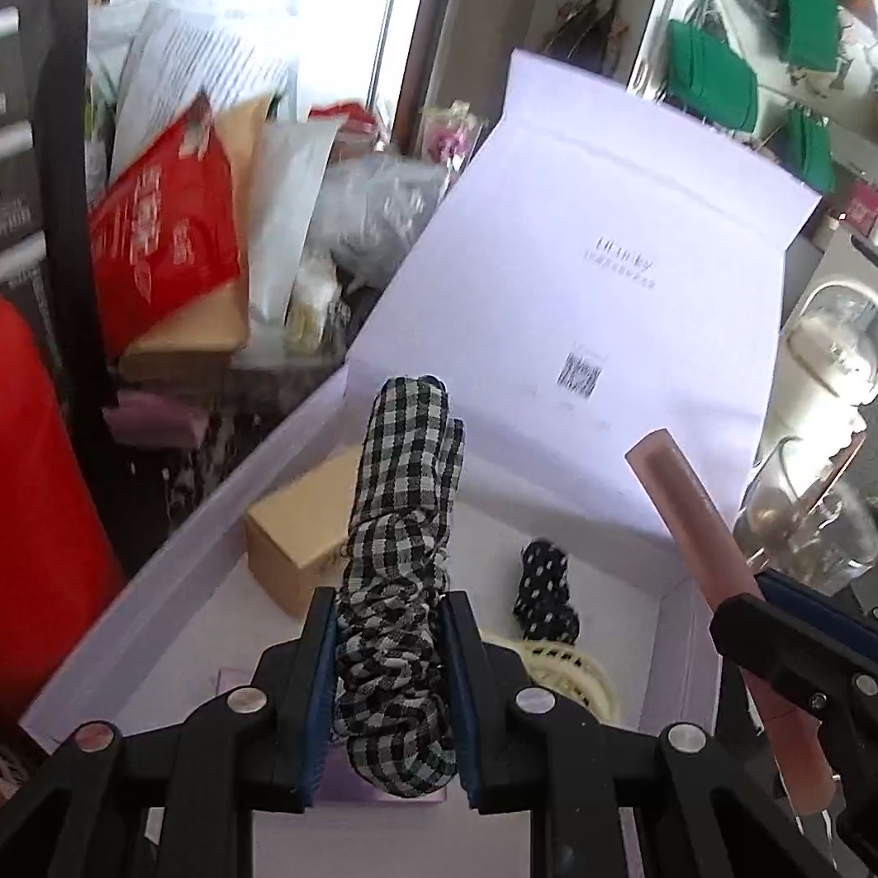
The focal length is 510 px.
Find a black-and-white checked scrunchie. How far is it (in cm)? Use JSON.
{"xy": [400, 573], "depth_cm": 10.7}
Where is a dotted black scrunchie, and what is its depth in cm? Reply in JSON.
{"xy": [541, 590], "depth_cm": 22.7}
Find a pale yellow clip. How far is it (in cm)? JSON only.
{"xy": [560, 668], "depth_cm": 18.1}
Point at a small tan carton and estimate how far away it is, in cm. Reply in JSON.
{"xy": [296, 533], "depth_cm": 19.5}
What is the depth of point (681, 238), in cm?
25.3
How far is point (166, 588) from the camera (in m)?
0.176
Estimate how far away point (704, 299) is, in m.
0.244
